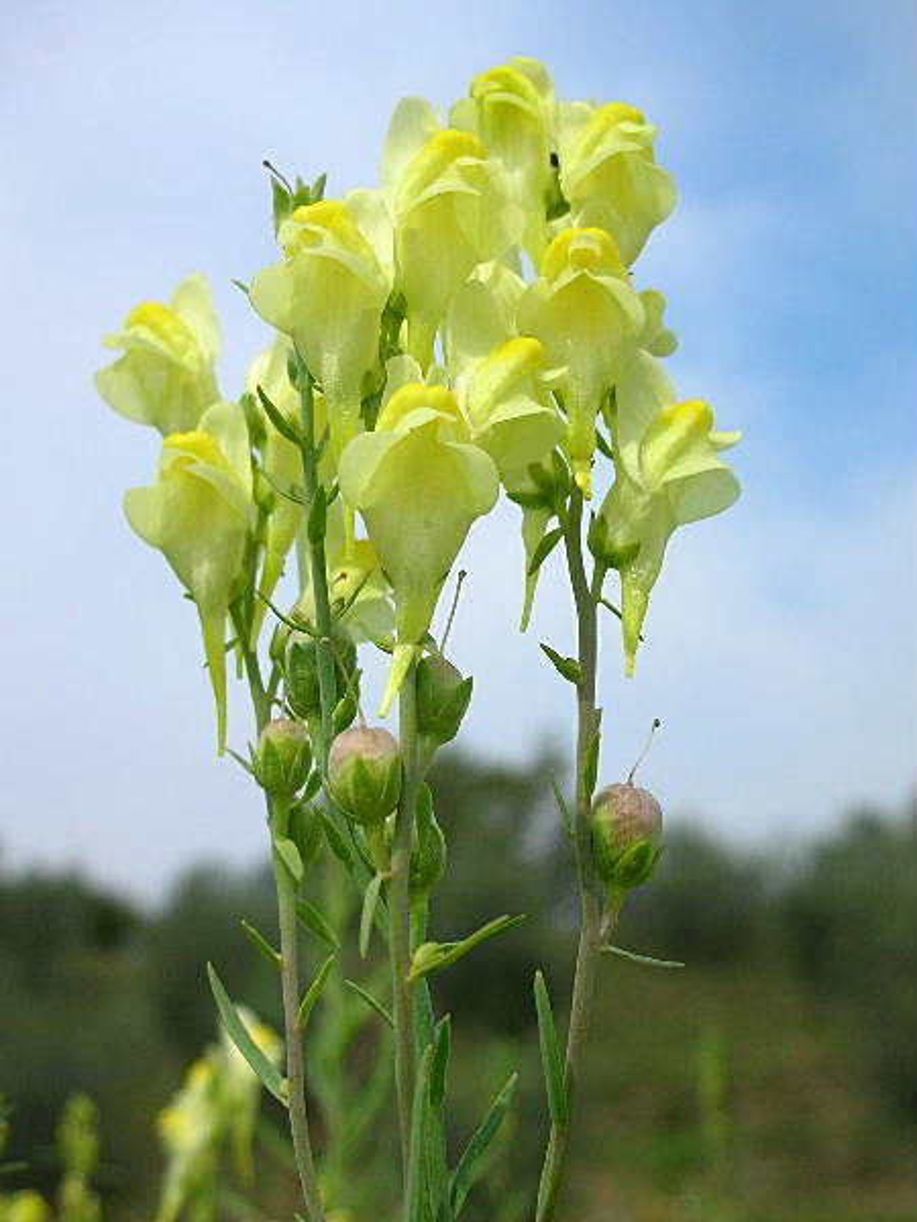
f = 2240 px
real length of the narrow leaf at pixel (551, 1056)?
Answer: Taking its longest dimension, the narrow leaf at pixel (551, 1056) measures about 1.4 centimeters.
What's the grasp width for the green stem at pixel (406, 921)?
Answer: The green stem at pixel (406, 921) has a width of 0.2 centimeters.
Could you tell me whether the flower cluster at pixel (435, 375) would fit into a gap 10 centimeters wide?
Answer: Yes.
